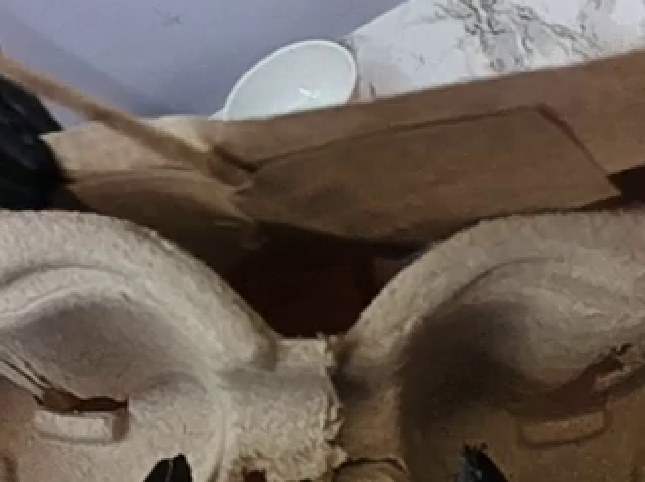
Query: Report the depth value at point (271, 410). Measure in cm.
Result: 8.2cm.
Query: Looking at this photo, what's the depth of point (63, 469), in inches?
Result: 4.7in.
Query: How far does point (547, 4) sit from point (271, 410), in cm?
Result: 54.5cm.
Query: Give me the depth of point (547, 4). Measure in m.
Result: 0.537m.
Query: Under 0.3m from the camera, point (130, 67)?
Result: Nope.
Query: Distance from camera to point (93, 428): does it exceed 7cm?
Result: Yep.
